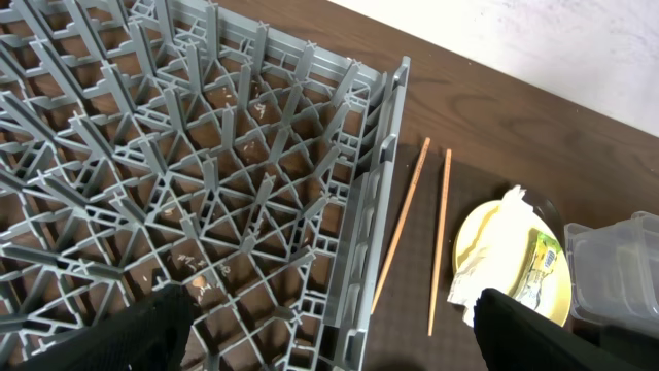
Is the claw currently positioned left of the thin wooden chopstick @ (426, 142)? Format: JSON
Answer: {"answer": true}
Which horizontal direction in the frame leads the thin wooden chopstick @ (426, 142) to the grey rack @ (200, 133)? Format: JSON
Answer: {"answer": "left"}
